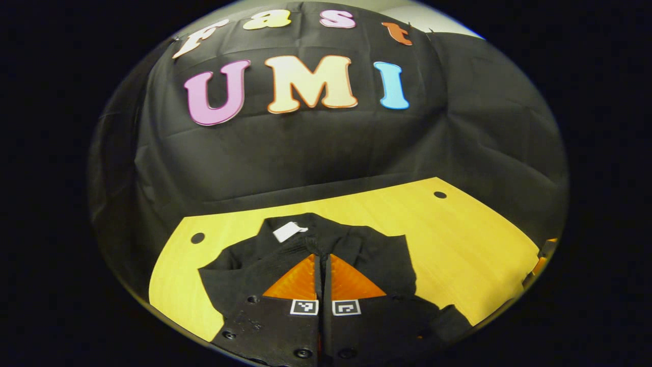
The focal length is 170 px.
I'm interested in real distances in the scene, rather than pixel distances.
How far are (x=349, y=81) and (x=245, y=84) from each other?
1.257 ft

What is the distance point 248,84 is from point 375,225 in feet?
2.14

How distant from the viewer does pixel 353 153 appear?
2.073 ft

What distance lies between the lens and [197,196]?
553mm

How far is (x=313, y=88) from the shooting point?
1.565 ft

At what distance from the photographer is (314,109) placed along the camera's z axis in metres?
0.52

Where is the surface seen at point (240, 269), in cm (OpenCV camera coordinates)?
(-15.8, 17.9, 23.1)

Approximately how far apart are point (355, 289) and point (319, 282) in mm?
26

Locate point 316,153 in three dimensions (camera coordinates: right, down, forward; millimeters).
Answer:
(-37, -138, 602)

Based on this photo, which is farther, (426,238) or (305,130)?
(305,130)

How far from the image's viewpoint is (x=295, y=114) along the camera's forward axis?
515 millimetres

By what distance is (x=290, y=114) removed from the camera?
51.0 cm

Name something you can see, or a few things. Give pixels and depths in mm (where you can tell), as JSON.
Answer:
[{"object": "yellow wooden table", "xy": [468, 244]}, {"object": "black jacket", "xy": [372, 255], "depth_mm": 263}]

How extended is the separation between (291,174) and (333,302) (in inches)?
22.86

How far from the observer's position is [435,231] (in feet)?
1.04

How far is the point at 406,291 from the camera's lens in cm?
17.1

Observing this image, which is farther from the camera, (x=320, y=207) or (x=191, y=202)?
(x=191, y=202)

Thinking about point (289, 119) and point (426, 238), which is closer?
point (426, 238)
